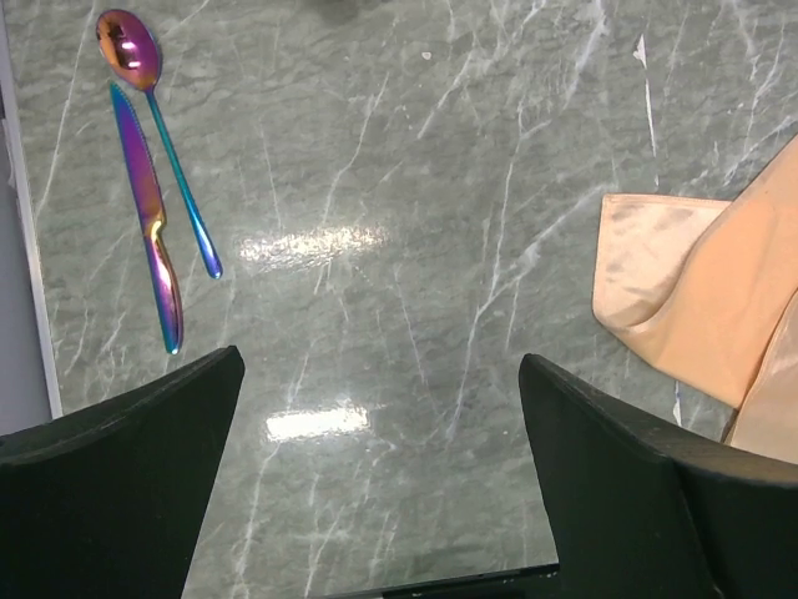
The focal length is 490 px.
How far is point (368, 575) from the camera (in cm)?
40.4
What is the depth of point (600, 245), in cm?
40.1
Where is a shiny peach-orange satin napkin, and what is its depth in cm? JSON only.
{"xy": [696, 281], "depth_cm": 40.5}
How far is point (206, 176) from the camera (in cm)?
38.5
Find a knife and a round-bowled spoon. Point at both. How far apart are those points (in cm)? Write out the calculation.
Knife: at (145, 187), depth ≈ 38.1 cm
Round-bowled spoon: at (129, 46), depth ≈ 35.7 cm
Offset in the image plane ≈ 9.9 cm
Depth offset = 38.1 − 35.7 = 2.4 cm
Straight-line distance = √(offset in the image plane² + depth offset²) = √(9.9² + 2.4²) = 10.2 cm
